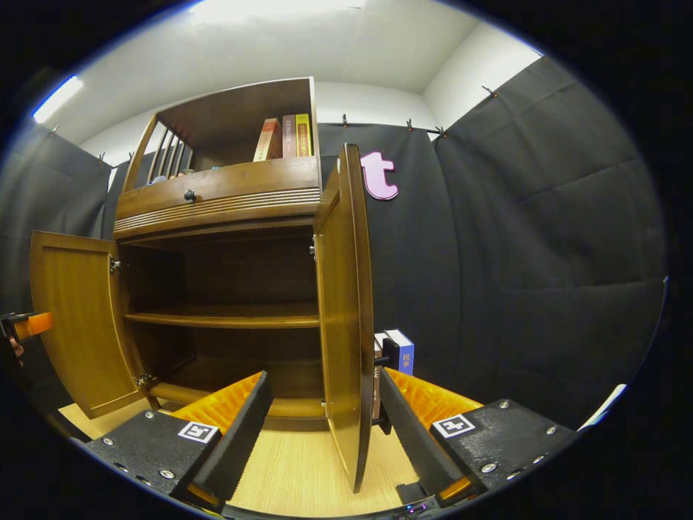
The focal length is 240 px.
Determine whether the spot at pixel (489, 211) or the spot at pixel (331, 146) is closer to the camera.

the spot at pixel (489, 211)

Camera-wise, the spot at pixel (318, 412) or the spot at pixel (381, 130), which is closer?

the spot at pixel (318, 412)

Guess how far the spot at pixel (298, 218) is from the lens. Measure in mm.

449 millimetres

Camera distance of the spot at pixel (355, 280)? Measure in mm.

172 millimetres

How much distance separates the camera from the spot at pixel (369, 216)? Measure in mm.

1018 millimetres

